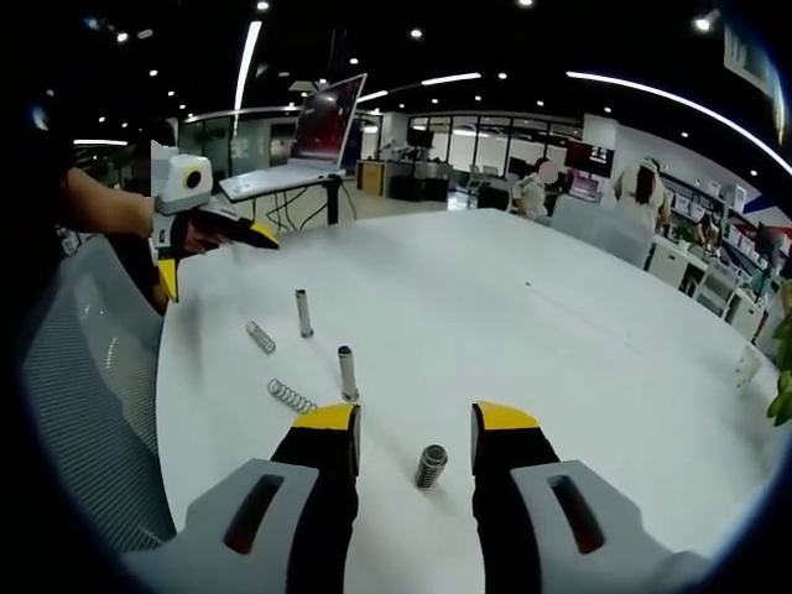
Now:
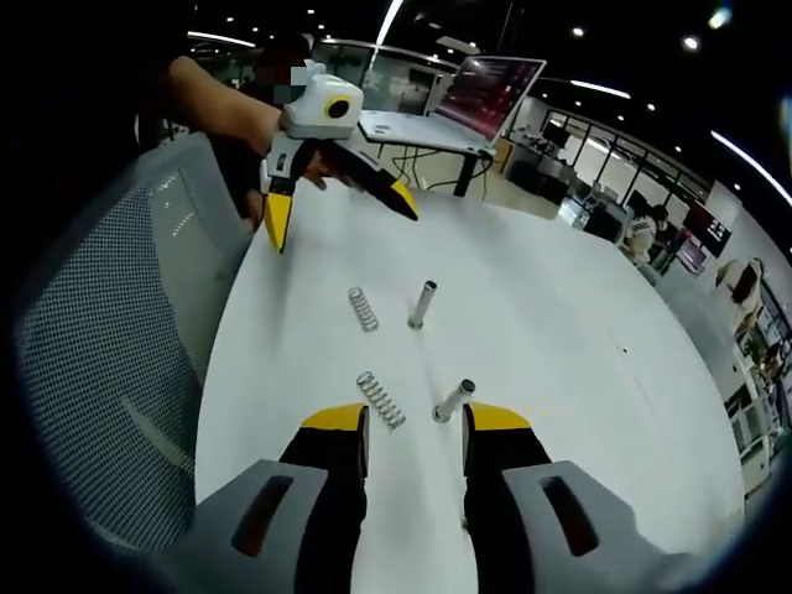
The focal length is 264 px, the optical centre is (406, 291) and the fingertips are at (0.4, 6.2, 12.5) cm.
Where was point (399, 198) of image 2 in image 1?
[259, 235]
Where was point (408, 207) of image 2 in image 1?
[268, 239]
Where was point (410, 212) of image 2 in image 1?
[270, 243]
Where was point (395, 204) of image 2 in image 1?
[258, 242]
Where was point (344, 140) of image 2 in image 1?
[206, 204]
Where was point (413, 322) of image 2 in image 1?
[305, 332]
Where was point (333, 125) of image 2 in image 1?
[194, 194]
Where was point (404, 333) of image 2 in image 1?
[299, 344]
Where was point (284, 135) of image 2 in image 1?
[160, 215]
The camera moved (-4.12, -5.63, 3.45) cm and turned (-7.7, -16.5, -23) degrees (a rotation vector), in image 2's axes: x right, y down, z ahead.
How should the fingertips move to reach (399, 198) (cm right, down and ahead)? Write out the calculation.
Same point in image 1: (259, 235)
Lens distortion: too large to triangulate
Depth ≈ 27.5 cm
Right of the camera ≈ -0.9 cm
Down from the camera ≈ -10.2 cm
From the fingertips = (right, down, depth) - fingertips = (-0.9, -10.2, 27.5) - (0.4, 6.2, 12.5) = (-1.3, -16.4, 15.0) cm
Would closing now pinch that exact spot? no
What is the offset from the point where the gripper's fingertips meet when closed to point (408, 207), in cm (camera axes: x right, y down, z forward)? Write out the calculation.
Same point in image 1: (268, 239)
Lens distortion: too large to triangulate
Depth ≈ 27.8 cm
Right of the camera ≈ 0.2 cm
Down from the camera ≈ -9.2 cm
From the fingertips = (right, down, depth) - fingertips = (0.2, -9.2, 27.8) - (0.4, 6.2, 12.5) = (-0.2, -15.4, 15.3) cm
Would closing now pinch that exact spot? no
